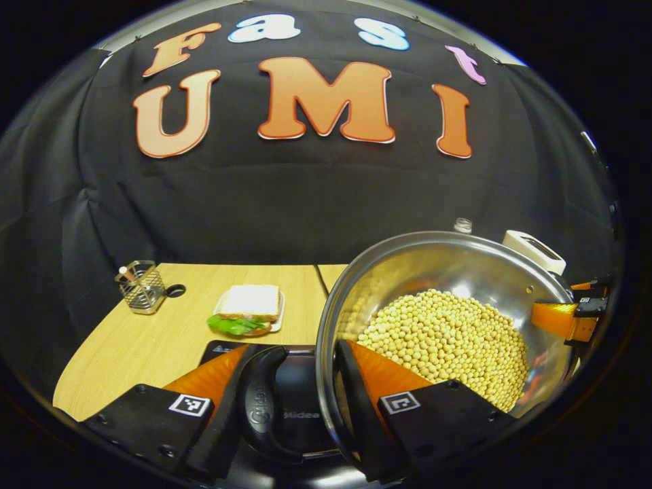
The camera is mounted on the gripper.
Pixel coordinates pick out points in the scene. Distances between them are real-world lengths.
| Euclidean the spot at pixel [429, 136]–the spot at pixel [341, 367] | 65.3 cm |
| Euclidean the spot at pixel [261, 115]–the spot at pixel [166, 316] | 59.3 cm |
| Euclidean the spot at pixel [286, 225]–the spot at pixel [136, 217] | 54.7 cm |
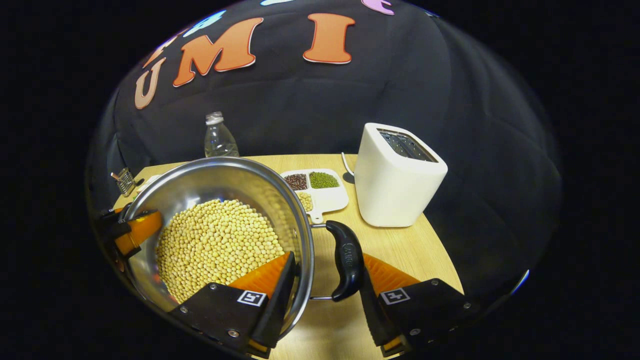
| Euclidean the spot at pixel [278, 239]–the spot at pixel [235, 253] | 6.2 cm |
| Euclidean the spot at pixel [231, 139]–the spot at pixel [266, 284] | 25.6 cm |
| Euclidean the spot at pixel [438, 232]–the spot at pixel [375, 119] | 68.9 cm |
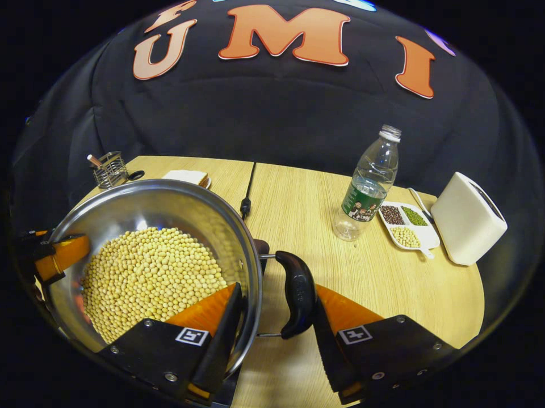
| Euclidean the spot at pixel [266, 154]–the spot at pixel [361, 312] | 57.3 cm |
| Euclidean the spot at pixel [275, 325]–the spot at pixel [352, 270] | 15.8 cm |
| Euclidean the spot at pixel [408, 114]–the spot at pixel [137, 301] | 78.8 cm |
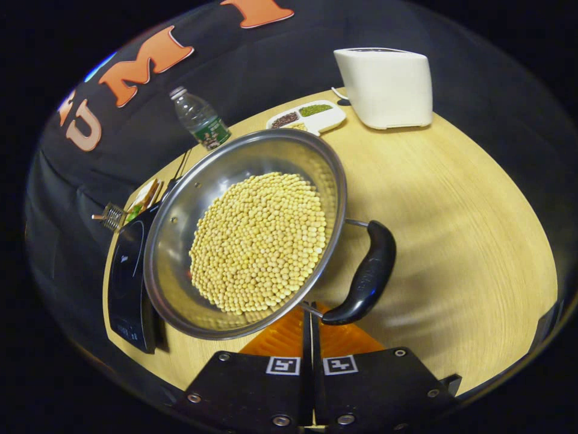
| Euclidean the spot at pixel [360, 309]–the spot at pixel [374, 154] | 22.2 cm |
| Euclidean the spot at pixel [183, 328]–the spot at pixel [164, 114] | 75.0 cm |
| Euclidean the spot at pixel [307, 91]–the spot at pixel [264, 122] | 22.6 cm |
